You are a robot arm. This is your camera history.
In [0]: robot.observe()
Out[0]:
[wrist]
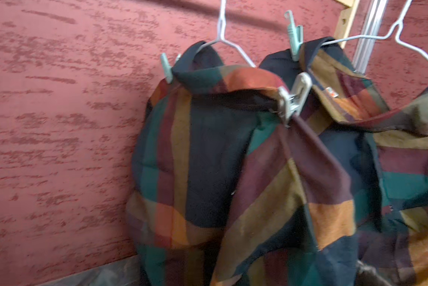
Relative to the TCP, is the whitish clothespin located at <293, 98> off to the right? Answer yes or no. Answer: yes
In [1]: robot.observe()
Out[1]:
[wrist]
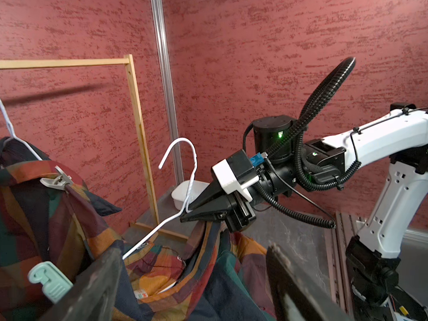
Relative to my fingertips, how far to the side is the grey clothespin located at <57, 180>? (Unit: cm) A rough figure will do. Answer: left 18 cm
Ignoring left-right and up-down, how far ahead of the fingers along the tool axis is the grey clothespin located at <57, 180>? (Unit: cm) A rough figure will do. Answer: about 14 cm
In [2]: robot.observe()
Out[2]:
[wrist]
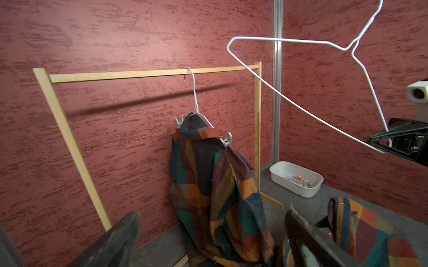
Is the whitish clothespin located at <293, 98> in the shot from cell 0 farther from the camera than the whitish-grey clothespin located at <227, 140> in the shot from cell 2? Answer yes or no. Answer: no
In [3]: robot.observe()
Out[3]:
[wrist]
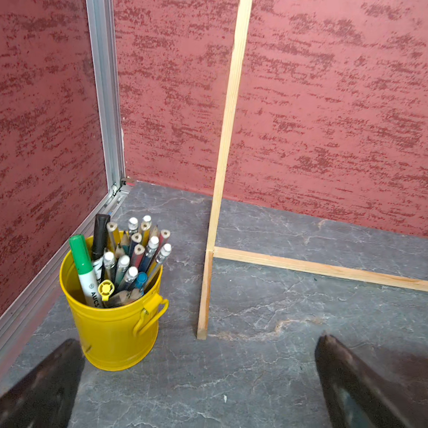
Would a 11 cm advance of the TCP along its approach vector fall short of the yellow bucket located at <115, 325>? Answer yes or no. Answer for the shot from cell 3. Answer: no
